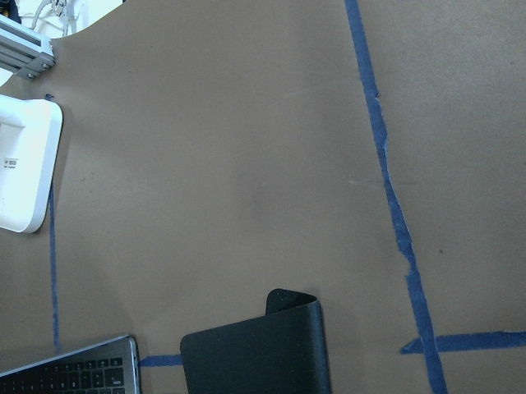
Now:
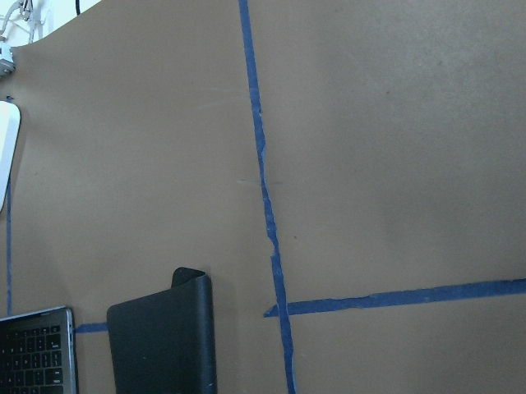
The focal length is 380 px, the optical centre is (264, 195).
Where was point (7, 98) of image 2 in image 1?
[47, 96]
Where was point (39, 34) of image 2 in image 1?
[72, 29]
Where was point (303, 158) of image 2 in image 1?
[445, 149]
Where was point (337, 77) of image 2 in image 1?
[487, 47]
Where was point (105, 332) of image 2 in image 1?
[179, 367]
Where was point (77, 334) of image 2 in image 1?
[143, 368]
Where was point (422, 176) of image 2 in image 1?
out of view
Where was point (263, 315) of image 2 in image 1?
[400, 351]
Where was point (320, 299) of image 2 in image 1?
[484, 331]
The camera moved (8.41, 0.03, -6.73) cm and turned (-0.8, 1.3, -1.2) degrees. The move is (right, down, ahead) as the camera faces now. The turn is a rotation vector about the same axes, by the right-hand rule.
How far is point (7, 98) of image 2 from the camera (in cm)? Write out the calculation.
Match in image 1: (47, 96)
Lens distortion: small
Without the rotation = (47, 96) rotated by (0.8, -1.3, 1.2) degrees = (37, 84)
Shift in x = 37 - 7 = 30 px
Pixels from centre = 37 - 264 = -227 px
Depth = (focal length × move right - pixels from centre × move ahead) / shift = (380 × 8.41 - (-227) × (-6.73)) / 30 = (3195.8 - 1527.71) / 30 = 1668.09 / 30 = 55.6 cm
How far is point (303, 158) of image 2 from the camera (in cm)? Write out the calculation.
Match in image 1: (445, 149)
Lens distortion: small
Without the rotation = (445, 149) rotated by (0.8, -1.3, 1.2) degrees = (436, 148)
Shift in x = 436 - 303 = 133 px
Pixels from centre = 436 - 264 = 172 px
Depth = (focal length × move right - pixels from centre × move ahead) / shift = (380 × 8.41 - 172 × (-6.73)) / 133 = (3195.8 - (-1157.56)) / 133 = 4353.36 / 133 = 32.7 cm
